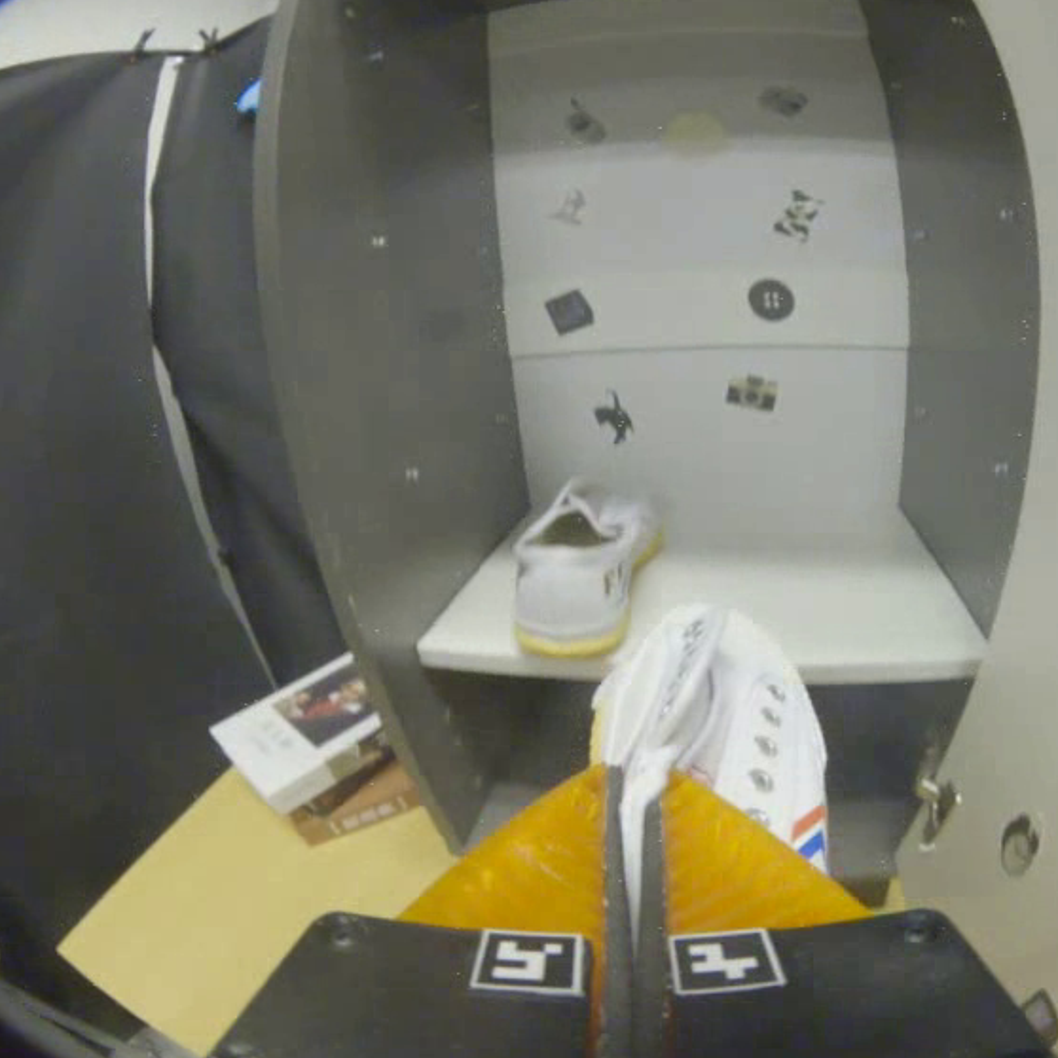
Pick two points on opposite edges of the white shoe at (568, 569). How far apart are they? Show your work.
Physical size ≈ 7.6 cm
Edge pixels: (514, 548), (630, 593)
Apparent size = √((630 - 514)² + (593 - 548)²) = 124 px
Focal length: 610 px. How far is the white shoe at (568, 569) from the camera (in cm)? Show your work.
Depth = focal length · physical size / apparent size = 610 · 7.6 / 124 = 37.4 cm
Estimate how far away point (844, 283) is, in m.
0.460
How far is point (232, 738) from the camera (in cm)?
53.8
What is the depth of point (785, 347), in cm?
49.4
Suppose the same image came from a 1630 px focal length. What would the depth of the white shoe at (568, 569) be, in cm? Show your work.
Depth = focal length · physical size / apparent size = 1630 · 7.6 / 124 = 99.9 cm
